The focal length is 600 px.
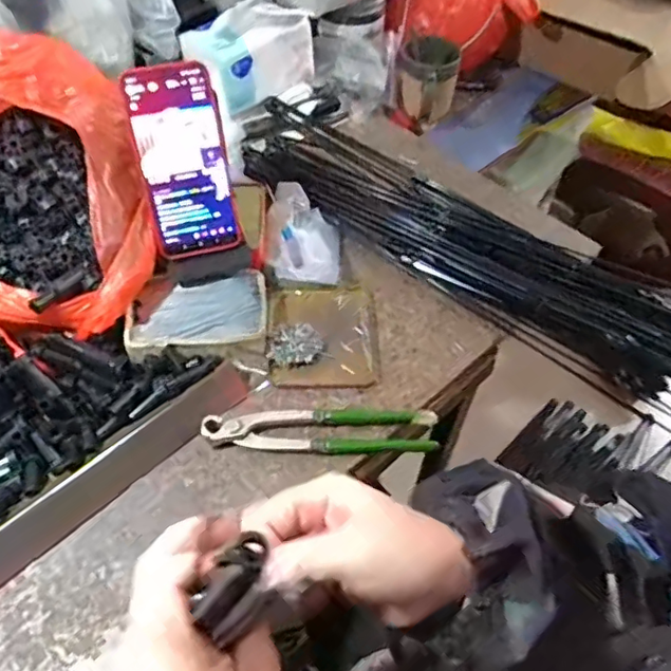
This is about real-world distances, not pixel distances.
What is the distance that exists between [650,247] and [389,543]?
5.301 ft

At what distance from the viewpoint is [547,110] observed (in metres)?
1.06

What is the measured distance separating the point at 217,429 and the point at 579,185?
4.693ft

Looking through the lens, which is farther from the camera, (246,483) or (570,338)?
(570,338)

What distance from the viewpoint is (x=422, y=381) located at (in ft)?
1.87

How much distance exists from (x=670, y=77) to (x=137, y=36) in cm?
113.9

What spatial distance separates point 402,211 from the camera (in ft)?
2.20

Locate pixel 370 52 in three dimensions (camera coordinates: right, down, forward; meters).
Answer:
(0.047, -0.387, 0.816)

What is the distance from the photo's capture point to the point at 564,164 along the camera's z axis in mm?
1164

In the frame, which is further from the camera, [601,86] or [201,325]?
[601,86]

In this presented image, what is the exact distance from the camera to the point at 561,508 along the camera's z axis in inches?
12.56

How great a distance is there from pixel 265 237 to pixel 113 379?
0.715 feet

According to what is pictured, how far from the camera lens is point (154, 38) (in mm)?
742

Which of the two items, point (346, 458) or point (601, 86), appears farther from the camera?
point (601, 86)

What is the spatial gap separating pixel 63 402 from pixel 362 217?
0.37 meters

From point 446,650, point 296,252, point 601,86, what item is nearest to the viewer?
point 446,650

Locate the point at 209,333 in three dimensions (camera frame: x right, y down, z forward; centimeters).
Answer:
(-11.6, -0.2, 54.8)

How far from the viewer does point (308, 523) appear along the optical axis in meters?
0.29

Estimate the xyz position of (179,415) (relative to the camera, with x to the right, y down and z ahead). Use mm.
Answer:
(-140, 72, 531)

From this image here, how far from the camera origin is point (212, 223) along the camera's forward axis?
56.2 cm

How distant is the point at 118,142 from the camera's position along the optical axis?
537 mm

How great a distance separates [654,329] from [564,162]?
0.68 meters

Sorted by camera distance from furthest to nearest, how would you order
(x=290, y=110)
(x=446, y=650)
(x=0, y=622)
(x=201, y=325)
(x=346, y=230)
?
(x=290, y=110)
(x=346, y=230)
(x=201, y=325)
(x=0, y=622)
(x=446, y=650)
